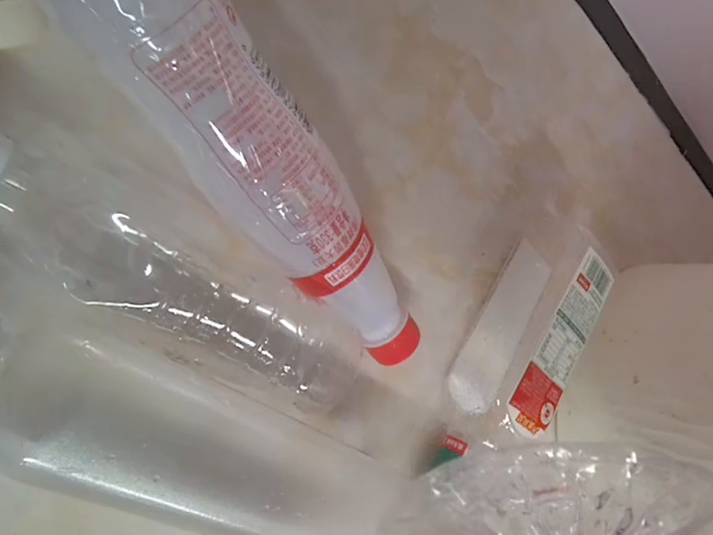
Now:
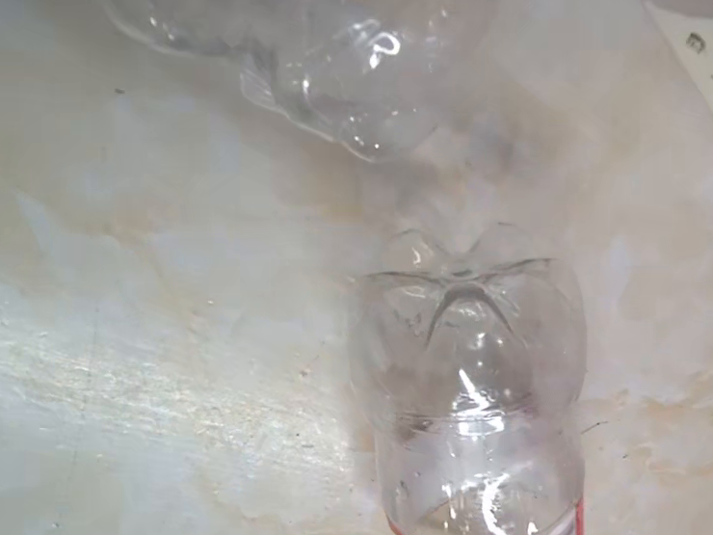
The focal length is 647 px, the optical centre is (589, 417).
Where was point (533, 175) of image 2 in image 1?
out of view
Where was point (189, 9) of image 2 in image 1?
out of view
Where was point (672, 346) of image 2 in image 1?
out of view
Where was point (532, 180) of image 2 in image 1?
out of view
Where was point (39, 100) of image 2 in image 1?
out of view
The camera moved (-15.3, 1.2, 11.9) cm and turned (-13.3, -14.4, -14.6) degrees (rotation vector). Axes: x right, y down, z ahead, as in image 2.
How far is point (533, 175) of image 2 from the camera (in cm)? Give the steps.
Match in image 1: out of view, so can't triangulate
Depth by eye ≈ 19.5 cm
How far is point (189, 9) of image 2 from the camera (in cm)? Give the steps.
Match in image 1: out of view, so can't triangulate
Depth by eye ≈ 13.5 cm
